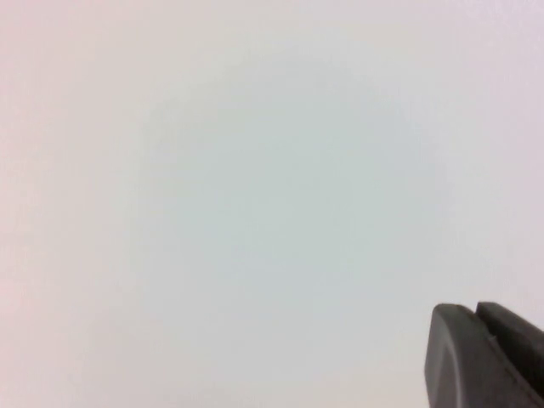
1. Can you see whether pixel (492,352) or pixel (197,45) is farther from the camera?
Pixel (197,45)
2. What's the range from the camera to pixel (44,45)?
444 millimetres
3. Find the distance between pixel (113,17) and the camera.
438 millimetres
